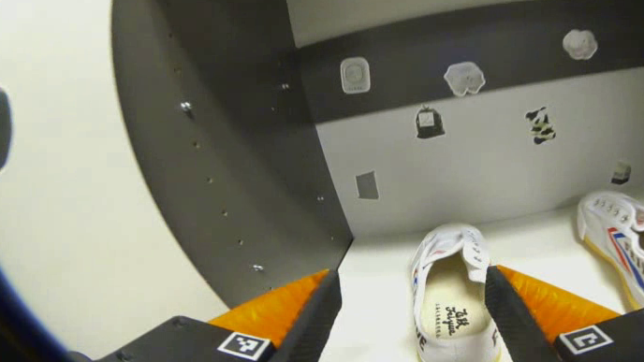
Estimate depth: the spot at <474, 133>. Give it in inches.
12.9 in.
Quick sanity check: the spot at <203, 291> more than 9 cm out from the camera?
Yes.
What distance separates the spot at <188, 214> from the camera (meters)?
0.195 m.
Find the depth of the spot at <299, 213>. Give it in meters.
0.340 m.
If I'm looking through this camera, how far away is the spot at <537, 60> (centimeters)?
25.5 cm.
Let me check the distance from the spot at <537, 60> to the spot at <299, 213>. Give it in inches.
13.8 in.
